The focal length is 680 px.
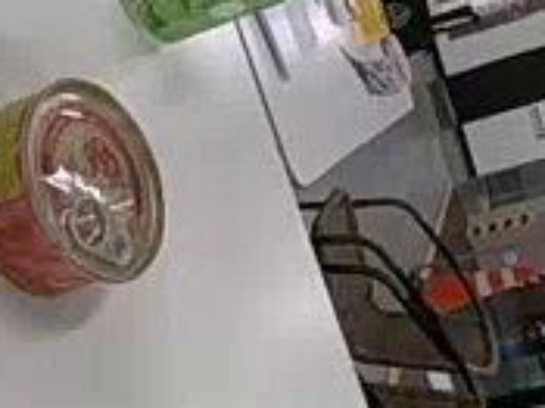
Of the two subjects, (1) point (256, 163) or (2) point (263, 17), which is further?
(2) point (263, 17)

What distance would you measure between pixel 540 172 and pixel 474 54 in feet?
4.99

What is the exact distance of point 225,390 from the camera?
353 millimetres

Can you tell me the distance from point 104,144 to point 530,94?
7582 mm

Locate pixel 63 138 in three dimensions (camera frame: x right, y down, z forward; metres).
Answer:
(-0.072, -0.023, 0.244)

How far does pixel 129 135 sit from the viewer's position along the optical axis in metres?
0.28

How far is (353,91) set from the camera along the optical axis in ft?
4.06

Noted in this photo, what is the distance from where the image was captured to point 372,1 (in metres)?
1.48

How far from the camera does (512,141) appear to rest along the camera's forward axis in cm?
726.6

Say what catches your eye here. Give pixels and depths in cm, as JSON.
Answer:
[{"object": "reddish can", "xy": [60, 185], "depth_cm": 23.6}]

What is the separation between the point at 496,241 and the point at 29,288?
15.558 feet

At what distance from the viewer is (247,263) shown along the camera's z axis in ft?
1.37

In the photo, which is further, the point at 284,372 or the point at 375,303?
the point at 375,303

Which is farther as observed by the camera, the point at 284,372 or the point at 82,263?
the point at 284,372

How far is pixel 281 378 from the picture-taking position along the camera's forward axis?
0.42m

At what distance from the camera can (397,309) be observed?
1.96 meters

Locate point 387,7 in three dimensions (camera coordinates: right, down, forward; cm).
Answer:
(29.9, -51.0, 170.8)

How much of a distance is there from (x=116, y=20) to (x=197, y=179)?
9.5 centimetres
